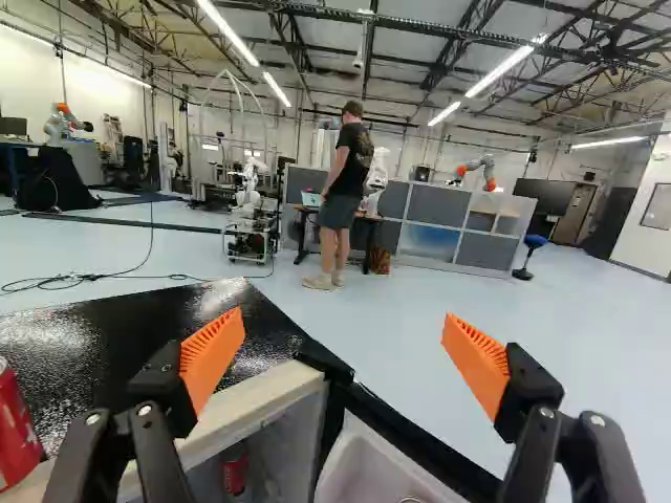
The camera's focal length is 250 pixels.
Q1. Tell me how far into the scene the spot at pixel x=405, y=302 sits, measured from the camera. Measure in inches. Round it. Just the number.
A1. 103

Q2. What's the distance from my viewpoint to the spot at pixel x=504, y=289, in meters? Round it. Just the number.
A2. 3.35

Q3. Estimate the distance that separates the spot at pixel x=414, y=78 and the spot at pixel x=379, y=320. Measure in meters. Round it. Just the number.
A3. 7.57

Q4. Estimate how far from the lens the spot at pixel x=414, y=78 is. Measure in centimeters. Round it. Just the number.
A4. 691

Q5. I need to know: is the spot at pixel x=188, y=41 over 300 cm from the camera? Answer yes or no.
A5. yes

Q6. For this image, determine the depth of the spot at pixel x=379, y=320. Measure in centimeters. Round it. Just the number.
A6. 220

